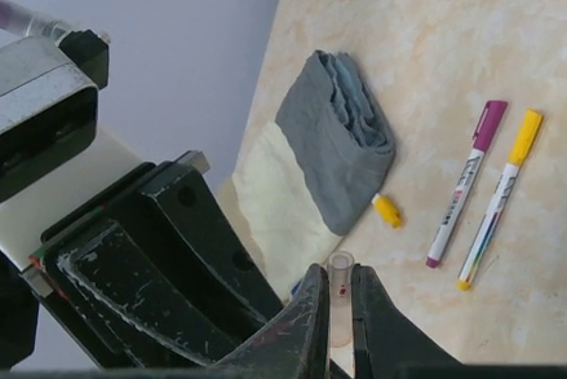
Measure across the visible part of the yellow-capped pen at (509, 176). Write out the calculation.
Real size ≈ 13.9 cm
Edge pixels: (463, 290), (536, 112)
Size in the image = √((536 − 463)² + (290 − 112)²) = 192 px
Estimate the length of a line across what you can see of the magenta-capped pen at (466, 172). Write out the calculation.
Real size ≈ 13.8 cm
Edge pixels: (428, 266), (497, 101)
Size in the image = √((497 − 428)² + (266 − 101)²) = 179 px
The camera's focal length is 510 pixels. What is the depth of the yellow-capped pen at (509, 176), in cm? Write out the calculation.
Distance from the camera = focal length × real size / size in the image = 510 × 13.9 / 192 = 36.9 cm
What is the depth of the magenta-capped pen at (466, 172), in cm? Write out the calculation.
Distance from the camera = focal length × real size / size in the image = 510 × 13.8 / 179 = 39.3 cm
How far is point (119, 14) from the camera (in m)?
0.725
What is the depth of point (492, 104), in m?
0.388
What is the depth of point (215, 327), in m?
0.183
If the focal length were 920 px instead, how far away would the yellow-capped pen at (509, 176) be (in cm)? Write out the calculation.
Distance from the camera = focal length × real size / size in the image = 920 × 13.9 / 192 = 66.6 cm
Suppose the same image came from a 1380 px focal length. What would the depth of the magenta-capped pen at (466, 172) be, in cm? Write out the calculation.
Distance from the camera = focal length × real size / size in the image = 1380 × 13.8 / 179 = 106.4 cm
